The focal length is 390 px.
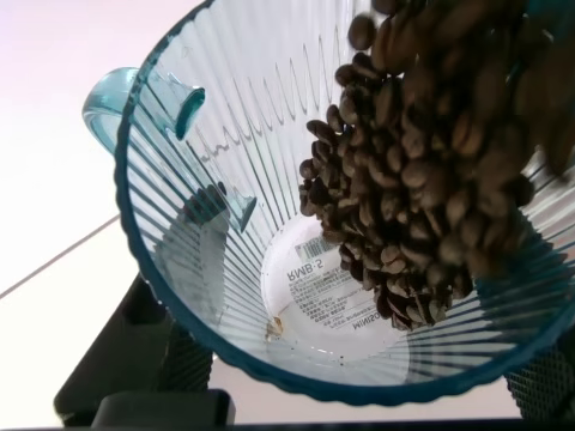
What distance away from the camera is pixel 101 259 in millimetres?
373

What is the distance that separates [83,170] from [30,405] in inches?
8.40

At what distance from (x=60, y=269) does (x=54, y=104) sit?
0.536 feet

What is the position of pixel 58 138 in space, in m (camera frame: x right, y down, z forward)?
(-0.222, -0.075, 0.388)

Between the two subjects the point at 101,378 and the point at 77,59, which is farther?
the point at 77,59

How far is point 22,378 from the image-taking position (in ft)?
1.155

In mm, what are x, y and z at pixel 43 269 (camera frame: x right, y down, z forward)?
(-224, 50, 369)

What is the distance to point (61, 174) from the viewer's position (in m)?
0.382

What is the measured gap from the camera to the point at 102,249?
375 millimetres

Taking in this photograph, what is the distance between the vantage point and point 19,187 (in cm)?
38.0

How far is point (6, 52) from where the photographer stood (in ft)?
1.376

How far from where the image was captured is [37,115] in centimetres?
39.3

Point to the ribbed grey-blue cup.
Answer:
(211,241)

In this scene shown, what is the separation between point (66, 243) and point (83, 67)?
0.178 meters

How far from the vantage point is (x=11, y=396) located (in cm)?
35.0

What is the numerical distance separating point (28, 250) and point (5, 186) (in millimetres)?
67

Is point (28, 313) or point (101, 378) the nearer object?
point (101, 378)
